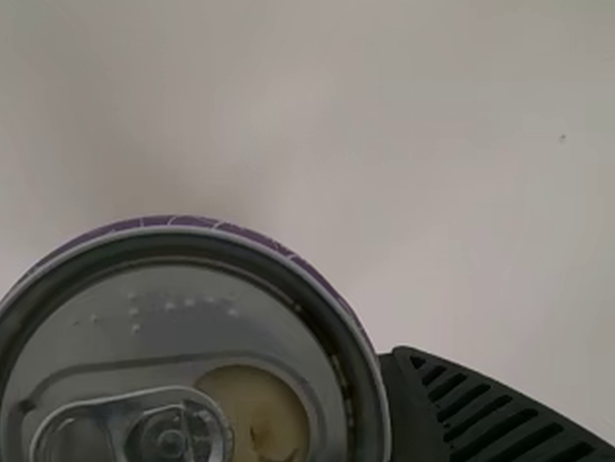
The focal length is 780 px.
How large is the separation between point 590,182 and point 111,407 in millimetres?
238

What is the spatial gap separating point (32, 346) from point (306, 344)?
0.112 feet

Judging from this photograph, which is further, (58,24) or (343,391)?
(58,24)

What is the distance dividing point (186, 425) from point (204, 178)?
0.626ft

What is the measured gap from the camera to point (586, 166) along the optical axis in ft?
0.954

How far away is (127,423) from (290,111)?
20.3 cm

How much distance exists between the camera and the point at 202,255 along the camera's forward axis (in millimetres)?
97

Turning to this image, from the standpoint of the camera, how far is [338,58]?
28.5cm

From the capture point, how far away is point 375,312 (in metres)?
0.276

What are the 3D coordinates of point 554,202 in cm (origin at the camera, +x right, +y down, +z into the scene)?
(8.8, -0.9, 28.8)

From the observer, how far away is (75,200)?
27.0 cm

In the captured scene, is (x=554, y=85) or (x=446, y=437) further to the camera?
(x=554, y=85)

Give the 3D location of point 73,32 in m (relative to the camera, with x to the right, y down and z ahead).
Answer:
(-0.083, -0.070, 0.277)

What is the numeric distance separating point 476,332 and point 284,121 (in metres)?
0.101

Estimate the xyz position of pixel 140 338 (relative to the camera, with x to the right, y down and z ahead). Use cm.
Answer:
(-2.1, 1.3, 9.5)

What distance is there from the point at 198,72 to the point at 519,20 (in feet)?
0.382

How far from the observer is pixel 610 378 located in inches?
11.15

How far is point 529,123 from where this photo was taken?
11.43 inches

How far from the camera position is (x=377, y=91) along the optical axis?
0.286 meters

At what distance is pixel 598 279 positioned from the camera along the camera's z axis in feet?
0.940
